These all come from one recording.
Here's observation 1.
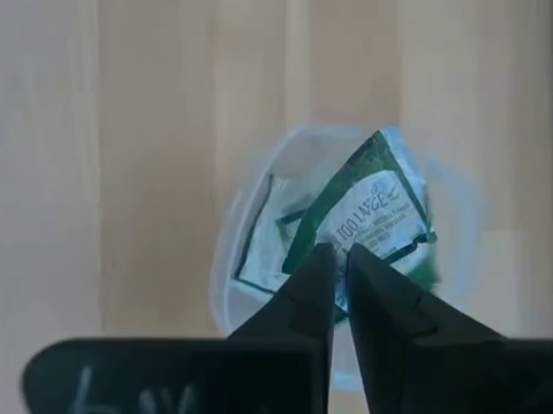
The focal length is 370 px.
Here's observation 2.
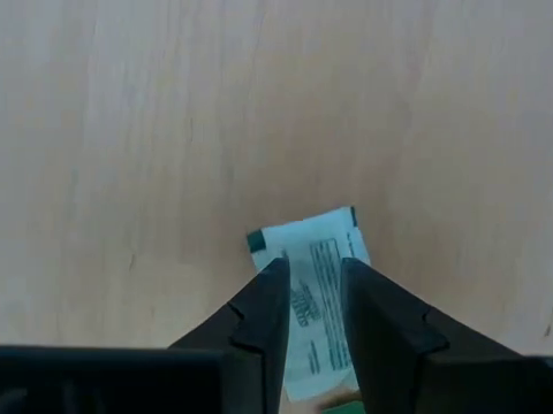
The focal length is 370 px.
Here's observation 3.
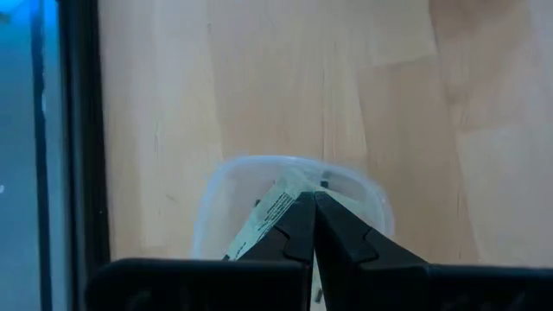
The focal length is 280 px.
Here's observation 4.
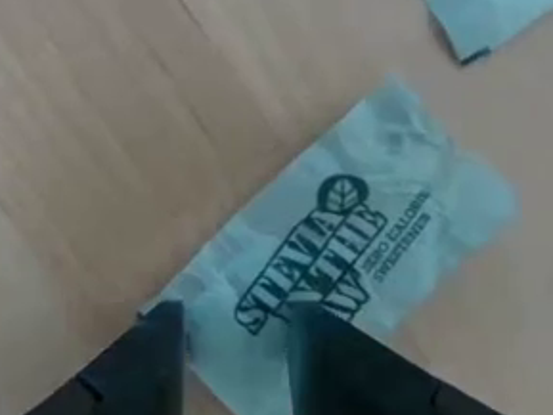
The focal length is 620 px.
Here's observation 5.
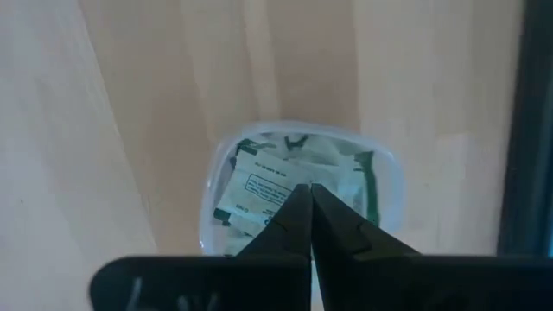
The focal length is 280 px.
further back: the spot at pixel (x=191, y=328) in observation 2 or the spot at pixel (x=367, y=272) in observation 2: The spot at pixel (x=191, y=328) in observation 2
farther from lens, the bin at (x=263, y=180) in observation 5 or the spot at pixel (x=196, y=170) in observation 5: The spot at pixel (x=196, y=170) in observation 5
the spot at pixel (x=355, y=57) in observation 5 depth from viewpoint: 6 inches
